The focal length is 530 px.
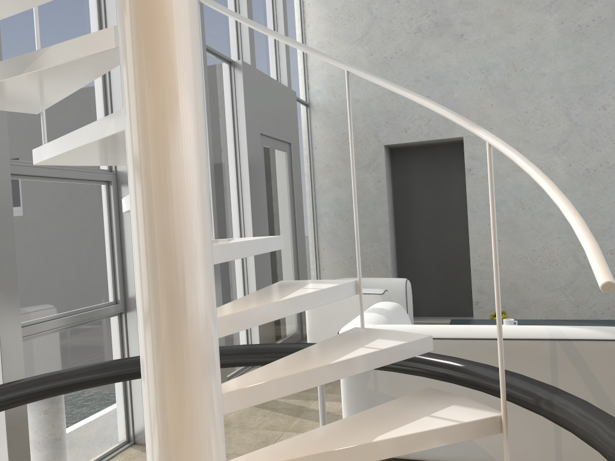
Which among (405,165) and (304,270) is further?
(405,165)

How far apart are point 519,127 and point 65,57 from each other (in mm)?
5258

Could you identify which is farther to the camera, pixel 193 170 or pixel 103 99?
pixel 103 99

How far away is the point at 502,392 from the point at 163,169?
1233 mm

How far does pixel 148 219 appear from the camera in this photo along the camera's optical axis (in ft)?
4.21

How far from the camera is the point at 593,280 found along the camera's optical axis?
5.60 meters

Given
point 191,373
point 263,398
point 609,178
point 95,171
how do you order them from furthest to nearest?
point 609,178, point 95,171, point 263,398, point 191,373

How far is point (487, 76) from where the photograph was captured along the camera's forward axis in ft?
19.3

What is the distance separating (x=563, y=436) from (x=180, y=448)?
70.5 inches

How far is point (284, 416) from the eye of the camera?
3.45 metres

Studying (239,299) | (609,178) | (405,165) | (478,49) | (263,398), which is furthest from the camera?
(405,165)

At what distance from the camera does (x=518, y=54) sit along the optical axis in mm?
5758

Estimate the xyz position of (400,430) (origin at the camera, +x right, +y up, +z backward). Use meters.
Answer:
(0.28, -0.61, -1.62)

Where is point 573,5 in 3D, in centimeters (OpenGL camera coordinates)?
(278, 236, -557)

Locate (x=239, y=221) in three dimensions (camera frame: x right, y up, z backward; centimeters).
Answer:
(-60, 8, -468)

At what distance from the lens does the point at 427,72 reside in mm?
6082

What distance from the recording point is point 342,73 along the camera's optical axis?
6413 mm

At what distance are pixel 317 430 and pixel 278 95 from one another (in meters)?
4.25

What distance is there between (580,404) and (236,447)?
207 cm

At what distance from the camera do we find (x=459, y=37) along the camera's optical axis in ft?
19.5

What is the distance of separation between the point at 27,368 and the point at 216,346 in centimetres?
164

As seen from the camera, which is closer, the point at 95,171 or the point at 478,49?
the point at 95,171

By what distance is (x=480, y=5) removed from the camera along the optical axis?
5864mm
